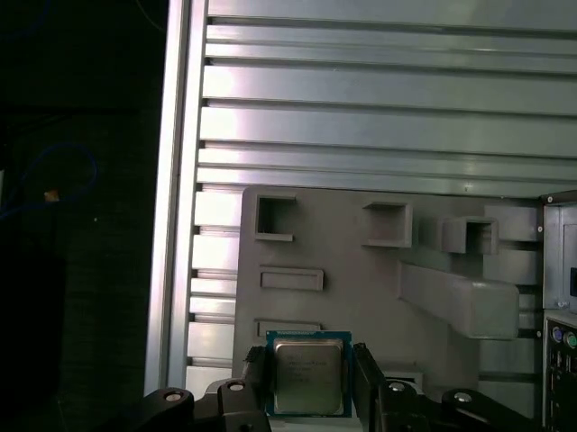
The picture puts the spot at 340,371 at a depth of 0.15 meters.
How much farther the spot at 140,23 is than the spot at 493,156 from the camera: 0.91 meters.
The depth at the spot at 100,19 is 1.24 meters.
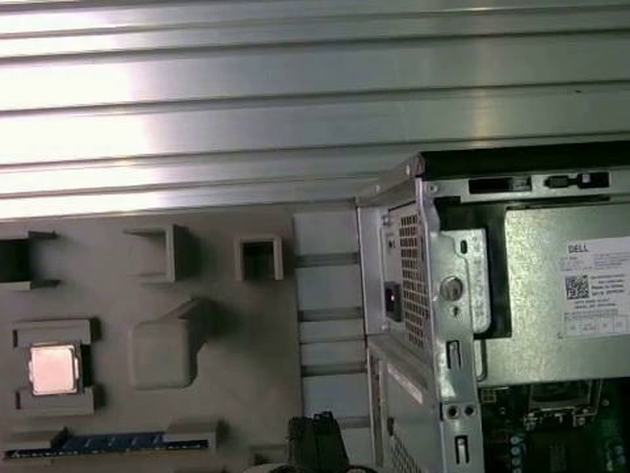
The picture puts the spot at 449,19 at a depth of 0.40 meters.
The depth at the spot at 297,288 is 0.38 meters.
